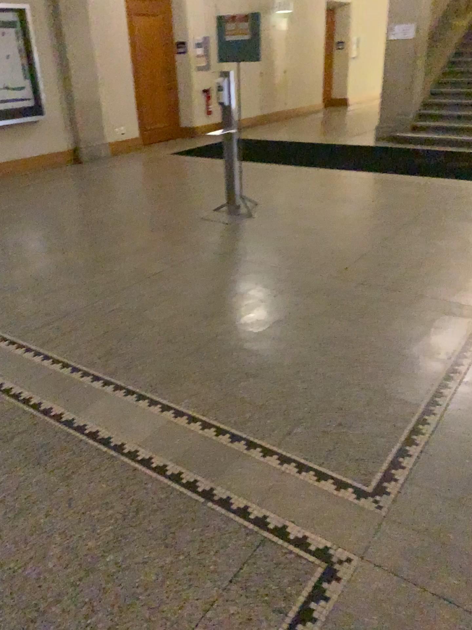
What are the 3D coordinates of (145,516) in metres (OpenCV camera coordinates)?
(-0.32, 0.74, 1.85)

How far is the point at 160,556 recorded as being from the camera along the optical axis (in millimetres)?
1701

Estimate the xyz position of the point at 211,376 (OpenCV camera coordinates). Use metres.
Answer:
(-0.12, 0.35, 2.67)

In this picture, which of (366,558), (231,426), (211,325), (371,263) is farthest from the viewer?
(371,263)

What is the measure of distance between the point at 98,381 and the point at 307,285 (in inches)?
65.8

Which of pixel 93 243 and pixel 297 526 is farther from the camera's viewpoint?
pixel 93 243

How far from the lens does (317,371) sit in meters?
2.68

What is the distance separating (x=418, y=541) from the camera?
5.63 ft

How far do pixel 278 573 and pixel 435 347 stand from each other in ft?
5.45

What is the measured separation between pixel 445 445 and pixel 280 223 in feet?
10.4

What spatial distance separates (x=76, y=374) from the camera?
2.73m

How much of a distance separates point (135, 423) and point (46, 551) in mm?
695

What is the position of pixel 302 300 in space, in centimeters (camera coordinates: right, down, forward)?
(45, -5, 346)

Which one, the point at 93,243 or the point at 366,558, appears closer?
the point at 366,558

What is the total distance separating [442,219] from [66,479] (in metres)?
4.20

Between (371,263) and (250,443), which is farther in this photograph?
(371,263)

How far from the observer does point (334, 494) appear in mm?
1915

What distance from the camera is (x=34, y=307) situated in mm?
3518

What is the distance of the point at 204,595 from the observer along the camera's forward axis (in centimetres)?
158

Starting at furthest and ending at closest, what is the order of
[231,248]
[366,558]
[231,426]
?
[231,248] → [231,426] → [366,558]

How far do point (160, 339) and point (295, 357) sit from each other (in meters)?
0.80

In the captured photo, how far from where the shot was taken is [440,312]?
3.22 meters

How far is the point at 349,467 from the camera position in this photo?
6.69 feet
